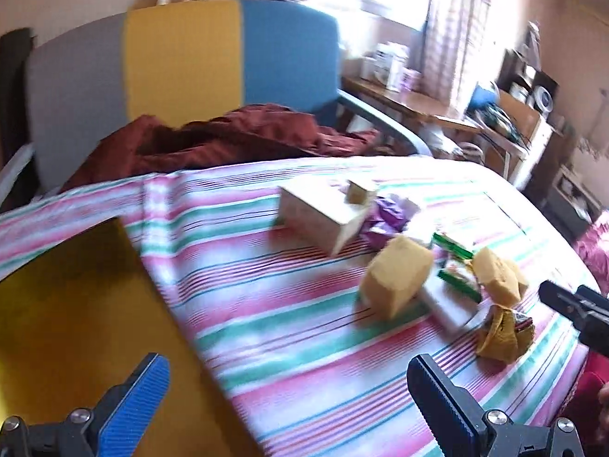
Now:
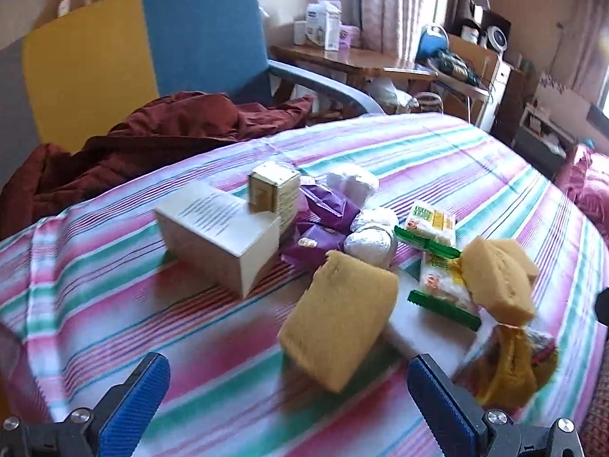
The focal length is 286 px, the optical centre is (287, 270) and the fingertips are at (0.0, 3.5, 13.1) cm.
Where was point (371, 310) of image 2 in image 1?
[419, 269]
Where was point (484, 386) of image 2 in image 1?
[482, 340]
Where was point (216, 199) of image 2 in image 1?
[326, 189]
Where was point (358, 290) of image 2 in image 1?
[413, 257]
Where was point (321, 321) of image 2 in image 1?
[389, 270]
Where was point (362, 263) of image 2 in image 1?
[415, 243]
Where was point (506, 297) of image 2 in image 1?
[498, 280]
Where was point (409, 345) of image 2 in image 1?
[435, 302]
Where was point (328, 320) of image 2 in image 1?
[393, 271]
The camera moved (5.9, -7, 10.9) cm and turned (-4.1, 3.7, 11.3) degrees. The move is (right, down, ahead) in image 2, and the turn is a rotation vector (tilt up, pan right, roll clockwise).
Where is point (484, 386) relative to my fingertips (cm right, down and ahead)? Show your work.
In image 1: (482, 340)
Lens distortion: too large to triangulate
Depth by eye ≈ 16.5 cm
Right of the camera ≈ 14.9 cm
Down from the camera ≈ 8.7 cm
From the fingertips = (right, down, depth) − fingertips = (14.9, 8.7, 16.5) − (0.0, 3.5, 13.1) = (14.9, 5.2, 3.4) cm
Would closing now pinch that exact spot? no
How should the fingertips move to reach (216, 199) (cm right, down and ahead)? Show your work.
In image 1: (326, 189)
Lens distortion: small
Corrected for the turn = (326, 189) rotated by (4.1, -3.7, -11.3) degrees = (289, 163)
Disparity in x = 289 − 216 = 73 px
Pixels from centre = 289 − 287 = 2 px
Depth = (focal length × move right − pixels from centre × move ahead) / disparity = (286 × 5.9 − 2 × 10.9) / 73 = (1687.4 − 21.8) / 73 = 1665.6 / 73 = 22.8 cm
Right of the camera ≈ -5.9 cm
Down from the camera ≈ -6.0 cm
From the fingertips = (right, down, depth) − fingertips = (-5.9, -6.0, 22.8) − (0.0, 3.5, 13.1) = (-5.9, -9.5, 9.7) cm
Would closing now pinch that exact spot? no
